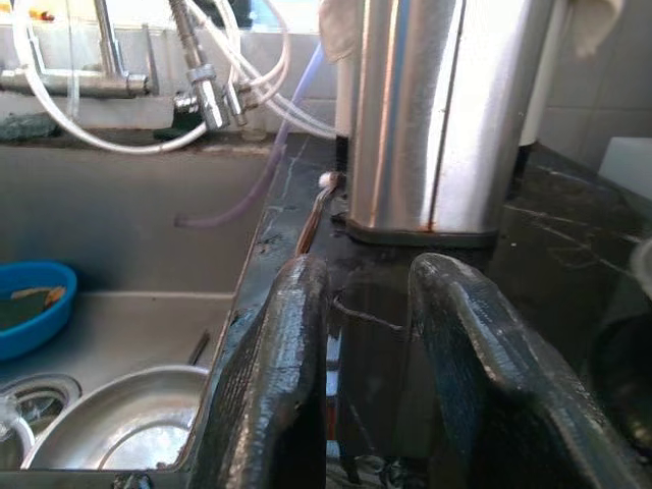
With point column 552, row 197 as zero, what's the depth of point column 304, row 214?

-0.057 m

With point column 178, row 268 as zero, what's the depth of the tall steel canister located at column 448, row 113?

-0.351 m

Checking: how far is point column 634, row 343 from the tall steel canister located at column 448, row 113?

0.155 m

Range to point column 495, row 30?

0.222 m

